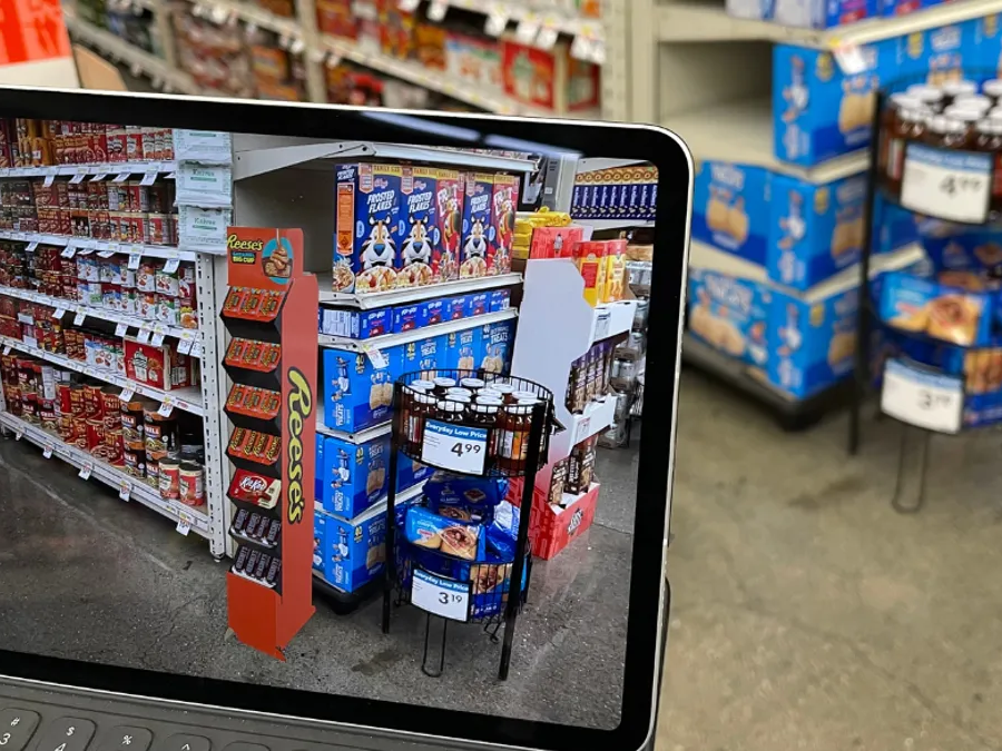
- What's the actual width across the shelf price tag located at 948,184? Give it in metres. Number only.
= 0.19
- the depth at the shelf price tag located at 948,184? Give it in metres. Number only.
= 3.26
